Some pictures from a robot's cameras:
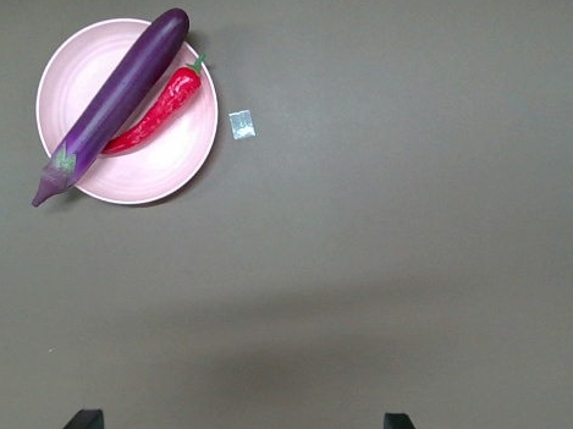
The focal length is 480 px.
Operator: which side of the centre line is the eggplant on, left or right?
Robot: Left
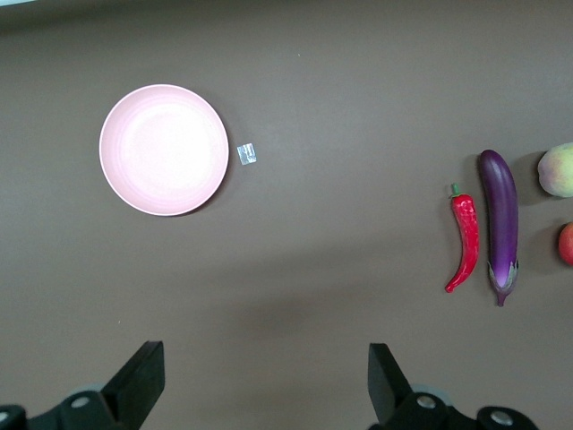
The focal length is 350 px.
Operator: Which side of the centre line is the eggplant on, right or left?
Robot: Right
